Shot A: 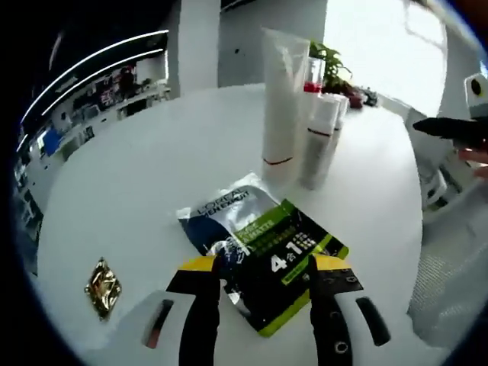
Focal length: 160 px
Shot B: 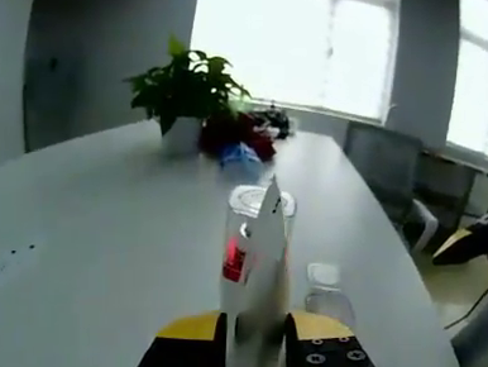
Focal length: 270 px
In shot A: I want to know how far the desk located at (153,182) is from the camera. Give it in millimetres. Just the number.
215

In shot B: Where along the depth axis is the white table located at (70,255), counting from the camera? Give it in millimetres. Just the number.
310

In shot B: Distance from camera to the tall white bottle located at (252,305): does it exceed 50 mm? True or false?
True

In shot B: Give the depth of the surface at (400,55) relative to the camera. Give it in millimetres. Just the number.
1725

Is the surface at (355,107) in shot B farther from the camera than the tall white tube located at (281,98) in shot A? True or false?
True

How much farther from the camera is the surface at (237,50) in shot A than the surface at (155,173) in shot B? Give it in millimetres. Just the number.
1483

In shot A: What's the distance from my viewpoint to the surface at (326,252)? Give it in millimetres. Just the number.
140

